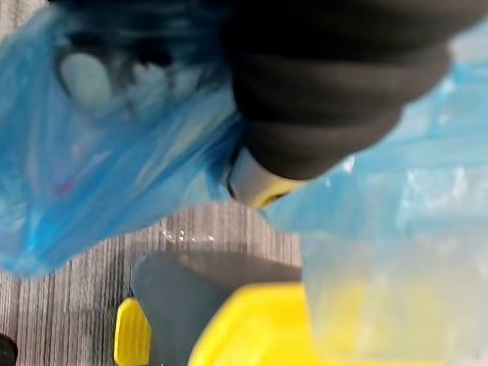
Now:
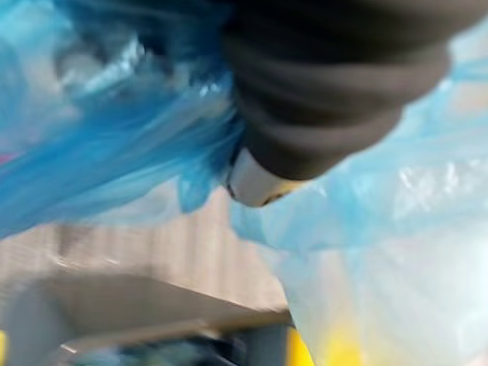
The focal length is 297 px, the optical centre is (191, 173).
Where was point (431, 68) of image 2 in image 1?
on the gripper
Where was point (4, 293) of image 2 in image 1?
[128, 263]
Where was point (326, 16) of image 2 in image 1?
on the gripper
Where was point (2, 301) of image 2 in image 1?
[127, 269]
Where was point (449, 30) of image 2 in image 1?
on the gripper
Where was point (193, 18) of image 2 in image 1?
on the gripper
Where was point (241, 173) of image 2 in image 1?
on the gripper
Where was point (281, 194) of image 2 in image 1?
on the gripper
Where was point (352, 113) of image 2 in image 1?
on the gripper
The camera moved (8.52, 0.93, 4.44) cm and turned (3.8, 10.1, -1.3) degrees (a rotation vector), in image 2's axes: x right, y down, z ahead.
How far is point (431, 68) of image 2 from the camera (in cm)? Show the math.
In image 1: it moves with the camera, so can't triangulate
Depth ≈ 4.6 cm
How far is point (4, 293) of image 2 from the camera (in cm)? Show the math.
In image 1: (128, 263)
Lens distortion: small
Corrected for the turn = (128, 263) rotated by (-3.8, -10.1, 1.3) degrees = (66, 289)
Disparity in x = 66 - 4 = 62 px
Pixels from centre = 66 - 191 = -125 px
Depth = (focal length * move right - pixels from centre * move ahead) / disparity = (297 * 8.52 - (-125) * 4.44) / 62 = (2530.44 - (-555)) / 62 = 3085.44 / 62 = 49.8 cm
